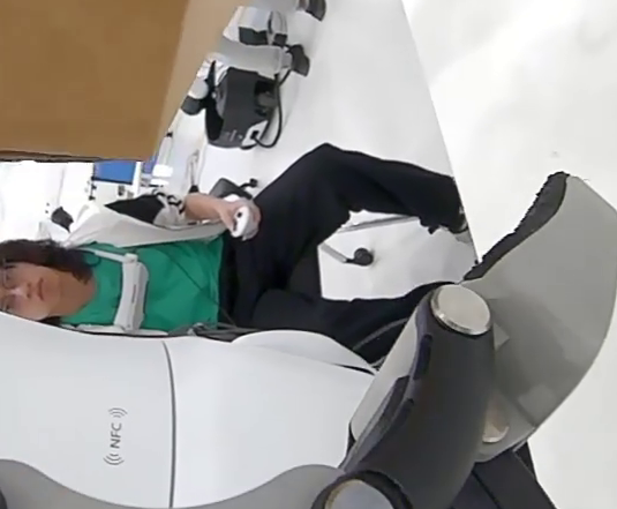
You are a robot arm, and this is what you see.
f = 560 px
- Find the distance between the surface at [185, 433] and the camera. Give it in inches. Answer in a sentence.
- The camera is separated from the surface at [185, 433] by 16.3 inches.
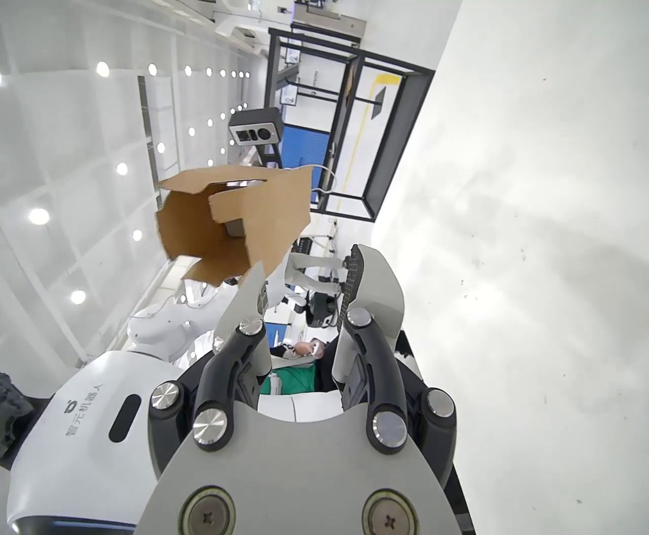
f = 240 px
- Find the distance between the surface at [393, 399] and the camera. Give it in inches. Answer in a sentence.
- The camera is separated from the surface at [393, 399] by 2.5 inches.
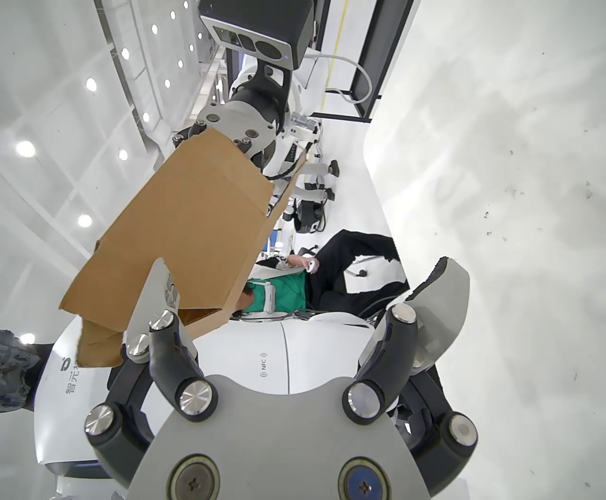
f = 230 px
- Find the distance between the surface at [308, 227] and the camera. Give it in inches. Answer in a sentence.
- The camera is separated from the surface at [308, 227] by 117.9 inches.
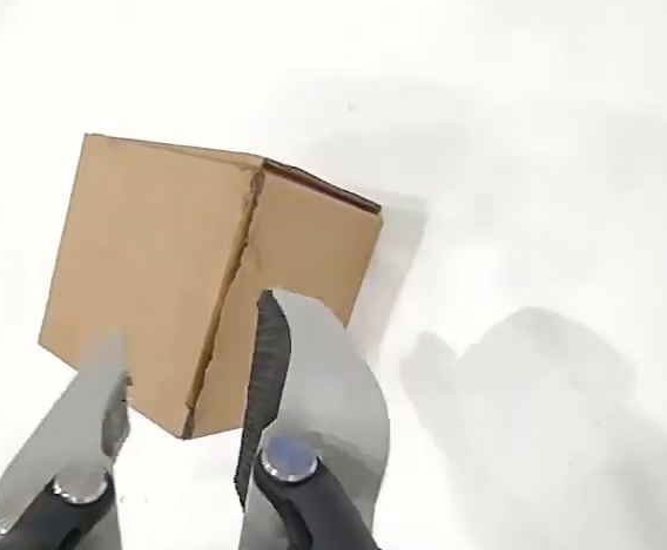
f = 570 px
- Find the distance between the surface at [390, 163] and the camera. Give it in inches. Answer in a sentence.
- The camera is separated from the surface at [390, 163] by 8.6 inches.
